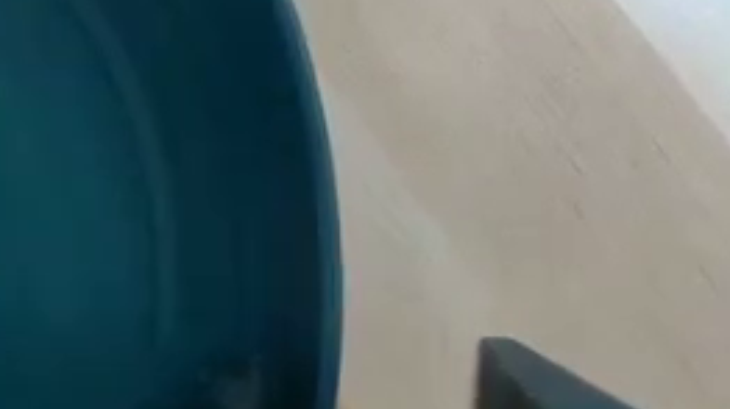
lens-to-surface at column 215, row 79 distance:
127 mm.
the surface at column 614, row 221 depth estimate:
140 mm.
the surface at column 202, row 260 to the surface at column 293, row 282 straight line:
15 mm.
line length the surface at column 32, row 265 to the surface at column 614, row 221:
86 mm.
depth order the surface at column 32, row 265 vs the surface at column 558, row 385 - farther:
The surface at column 32, row 265.
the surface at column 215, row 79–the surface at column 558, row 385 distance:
64 mm.
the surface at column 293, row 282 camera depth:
121 mm.
